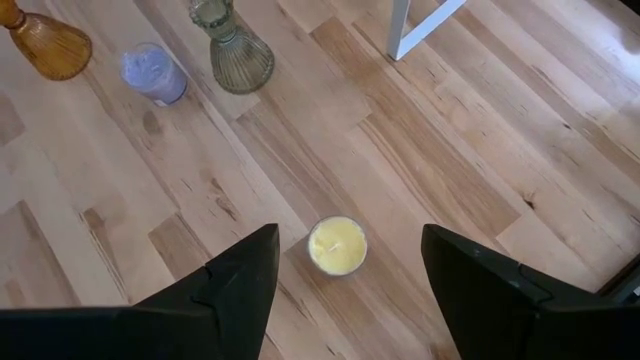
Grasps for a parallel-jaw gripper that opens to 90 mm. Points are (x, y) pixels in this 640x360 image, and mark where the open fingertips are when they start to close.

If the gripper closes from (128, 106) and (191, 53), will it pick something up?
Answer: Yes

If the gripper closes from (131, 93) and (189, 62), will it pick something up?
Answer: Yes

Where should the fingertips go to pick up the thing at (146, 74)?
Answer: [[137, 104], [184, 57]]

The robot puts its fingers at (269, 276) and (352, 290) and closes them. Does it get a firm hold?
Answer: No

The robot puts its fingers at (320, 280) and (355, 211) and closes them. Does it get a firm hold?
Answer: Yes

